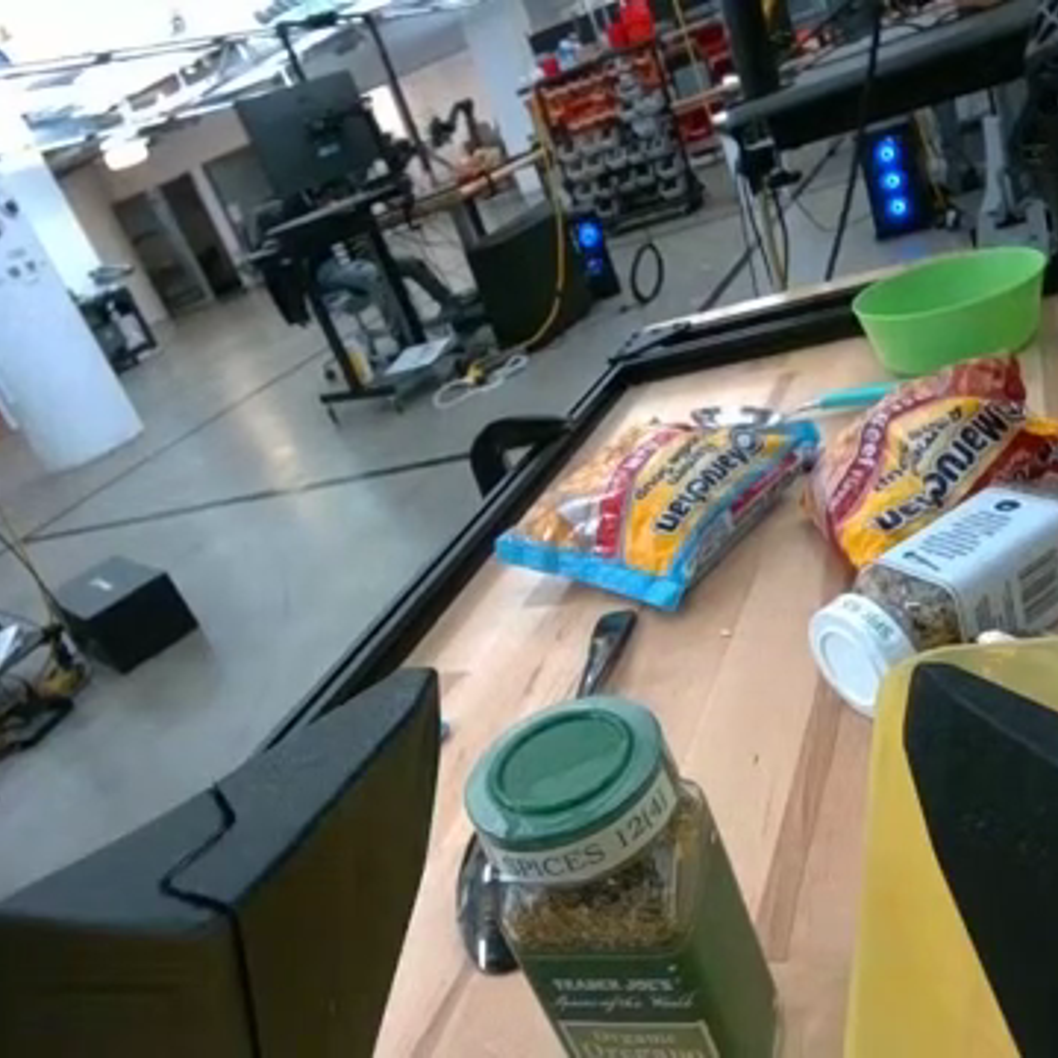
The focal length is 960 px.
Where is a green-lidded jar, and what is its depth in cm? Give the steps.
Pixel: (627, 927)
Edges: (510, 938), (727, 857)
Apparent size = sqrt((727 - 510)^2 + (938 - 857)^2) = 232 px
Real size ≈ 5.2 cm
Depth = focal length * real size / apparent size = 960 * 5.2 / 232 = 21.5 cm
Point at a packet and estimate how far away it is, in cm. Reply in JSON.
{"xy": [633, 524], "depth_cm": 47.0}
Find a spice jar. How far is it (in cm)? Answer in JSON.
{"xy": [994, 571], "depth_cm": 32.6}
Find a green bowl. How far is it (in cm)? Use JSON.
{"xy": [915, 324], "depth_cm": 57.8}
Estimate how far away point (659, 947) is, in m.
0.200
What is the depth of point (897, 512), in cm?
38.7
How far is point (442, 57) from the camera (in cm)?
508.1
